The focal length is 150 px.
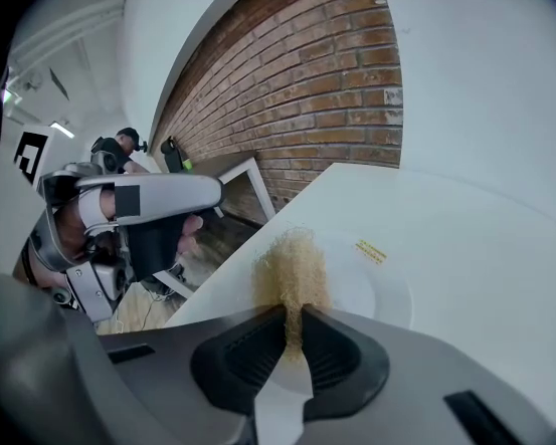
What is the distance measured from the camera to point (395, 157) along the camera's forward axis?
0.375 meters

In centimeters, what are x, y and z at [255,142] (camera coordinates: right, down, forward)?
(-12.2, -42.6, 76.1)

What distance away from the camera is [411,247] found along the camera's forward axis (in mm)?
127

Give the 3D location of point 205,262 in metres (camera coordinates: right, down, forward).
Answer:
(-0.679, 0.367, 1.339)

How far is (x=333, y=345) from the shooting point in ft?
0.199

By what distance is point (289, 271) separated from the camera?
10.7 cm

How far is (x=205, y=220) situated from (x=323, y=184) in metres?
1.958

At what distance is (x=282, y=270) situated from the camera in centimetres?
10.9

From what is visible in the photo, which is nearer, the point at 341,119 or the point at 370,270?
the point at 370,270

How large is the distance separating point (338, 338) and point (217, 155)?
1.307 metres

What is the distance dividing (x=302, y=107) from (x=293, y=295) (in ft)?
2.026

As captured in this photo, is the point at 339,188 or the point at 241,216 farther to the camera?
the point at 241,216

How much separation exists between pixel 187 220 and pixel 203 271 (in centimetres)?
135.3

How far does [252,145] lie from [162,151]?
1.670m

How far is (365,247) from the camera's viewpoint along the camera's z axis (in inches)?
5.83

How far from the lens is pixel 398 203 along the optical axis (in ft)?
0.591

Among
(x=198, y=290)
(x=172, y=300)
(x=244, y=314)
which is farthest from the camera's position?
(x=172, y=300)

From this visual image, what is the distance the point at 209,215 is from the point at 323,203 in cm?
203.3

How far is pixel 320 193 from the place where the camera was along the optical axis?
25.3 cm

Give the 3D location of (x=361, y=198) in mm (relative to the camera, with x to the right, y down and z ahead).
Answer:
(128, -38, 212)

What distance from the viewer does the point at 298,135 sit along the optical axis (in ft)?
1.891

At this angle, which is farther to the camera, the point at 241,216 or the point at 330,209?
the point at 241,216

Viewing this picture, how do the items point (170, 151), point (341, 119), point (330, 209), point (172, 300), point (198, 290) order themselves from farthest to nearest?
1. point (170, 151)
2. point (172, 300)
3. point (341, 119)
4. point (330, 209)
5. point (198, 290)
